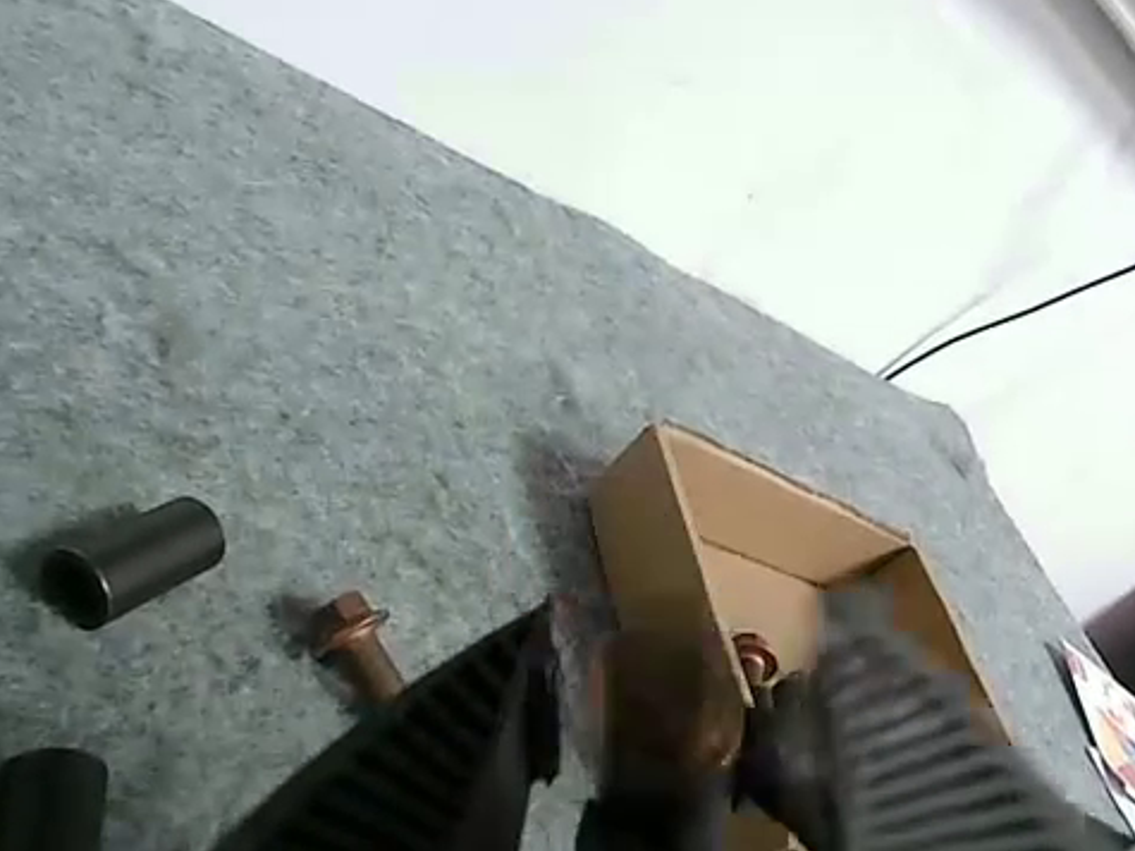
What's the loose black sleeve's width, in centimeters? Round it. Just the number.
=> 2
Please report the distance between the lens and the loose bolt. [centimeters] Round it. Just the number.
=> 25
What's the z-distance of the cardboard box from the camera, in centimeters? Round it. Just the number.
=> 34
